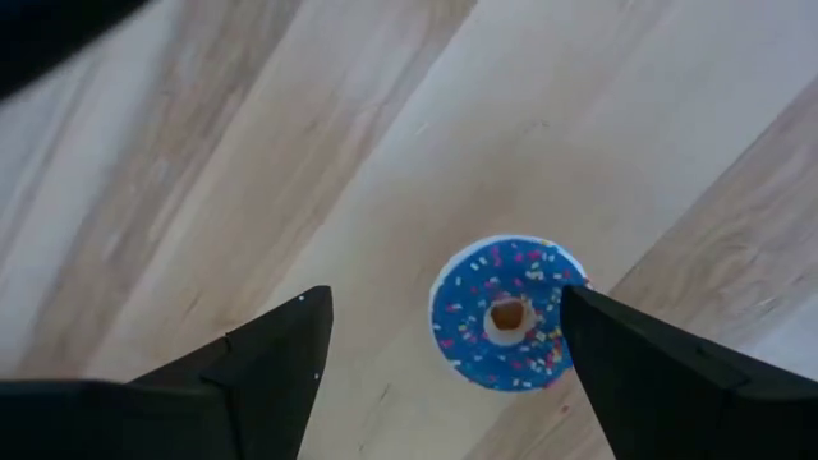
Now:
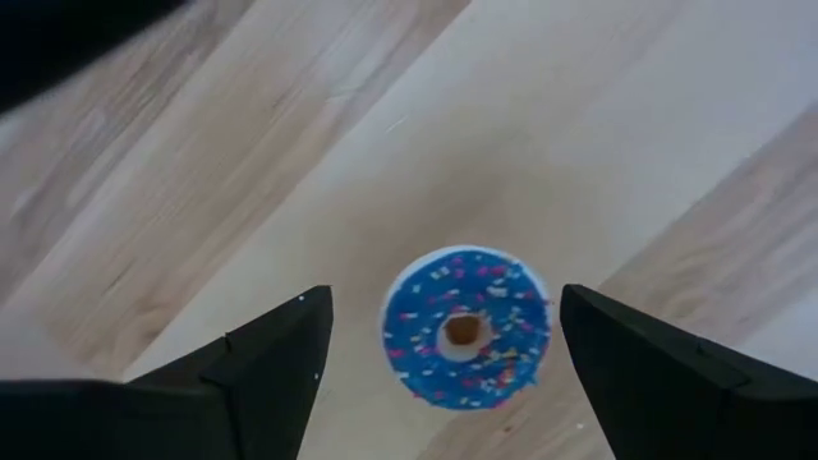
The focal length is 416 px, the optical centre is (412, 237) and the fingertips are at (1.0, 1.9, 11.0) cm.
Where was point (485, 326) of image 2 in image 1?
[528, 309]
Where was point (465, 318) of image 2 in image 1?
[510, 304]
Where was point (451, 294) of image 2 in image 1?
[491, 282]
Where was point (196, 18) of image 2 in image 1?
[234, 60]
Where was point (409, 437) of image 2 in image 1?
[471, 421]
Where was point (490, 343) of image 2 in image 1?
[534, 325]
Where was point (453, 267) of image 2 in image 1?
[490, 257]
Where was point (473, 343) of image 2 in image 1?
[519, 326]
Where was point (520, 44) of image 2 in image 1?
[528, 39]
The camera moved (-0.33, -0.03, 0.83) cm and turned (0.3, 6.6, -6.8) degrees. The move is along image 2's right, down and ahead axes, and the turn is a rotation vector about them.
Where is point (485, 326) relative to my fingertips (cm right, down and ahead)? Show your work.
In image 1: (528, 309)
Lens distortion: small
Corrected for the turn = (528, 309) rotated by (-0.3, -6.6, 6.8) degrees = (469, 320)
Parallax in x = 469 - 485 = -16 px
Pixels from centre = 469 - 412 = 57 px
Depth = (focal length × move right - pixels from centre × move ahead) / parallax = (416 × (-0.33) - 57 × 0.83) / (-16) = (-137.28 - 47.31) / (-16) = -184.59 / (-16) = 11.5 cm
Right of the camera = (x - centre x) × depth / focal length = (485 - 412) × 11.5 / 416 = 2.0 cm
Down from the camera = (y - centre y) × depth / focal length = (326 - 237) × 11.5 / 416 = 2.5 cm
Offset = (right, down, depth) - fingertips = (2.0, 2.5, 11.5) - (1.0, 1.9, 11.0) = (1.0, 0.6, 0.5) cm
Between the fingers? yes
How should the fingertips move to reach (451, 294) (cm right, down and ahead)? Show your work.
In image 1: (491, 282)
Lens distortion: small, but the point shifts too little to triangulate reliably
Depth by eye ≈ 11.2 cm
Right of the camera = (x - centre x) × depth / focal length = (451 - 412) × 11.2 / 416 = 1.0 cm
Down from the camera = (y - centre y) × depth / focal length = (294 - 237) × 11.2 / 416 = 1.5 cm
Offset = (right, down, depth) - fingertips = (1.0, 1.5, 11.2) - (1.0, 1.9, 11.0) = (0.0, -0.4, 0.2) cm
Between the fingers? yes
